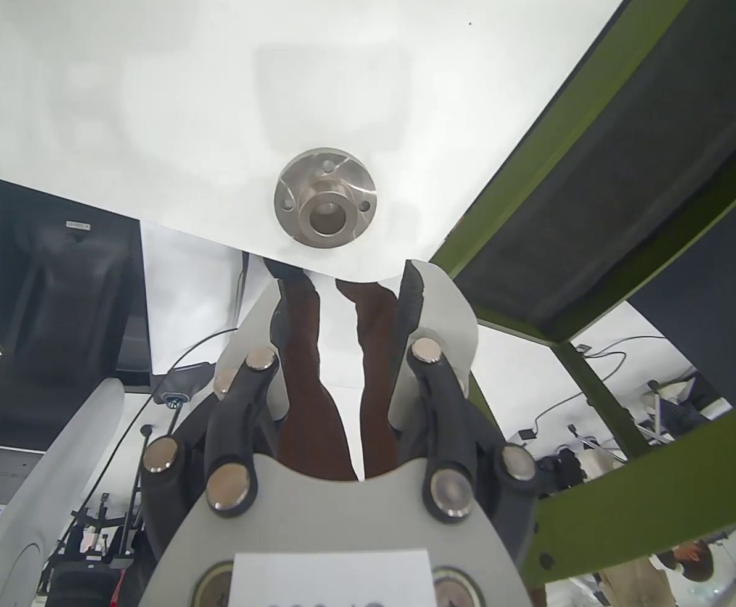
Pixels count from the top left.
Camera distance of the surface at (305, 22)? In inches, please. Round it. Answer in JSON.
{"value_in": 4}
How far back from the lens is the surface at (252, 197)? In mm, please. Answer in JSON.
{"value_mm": 153}
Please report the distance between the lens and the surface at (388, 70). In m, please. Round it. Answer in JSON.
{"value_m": 0.12}
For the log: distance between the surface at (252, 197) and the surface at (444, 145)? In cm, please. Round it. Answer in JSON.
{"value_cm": 11}
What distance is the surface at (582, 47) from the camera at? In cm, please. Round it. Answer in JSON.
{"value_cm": 13}
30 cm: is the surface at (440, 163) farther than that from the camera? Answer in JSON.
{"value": false}
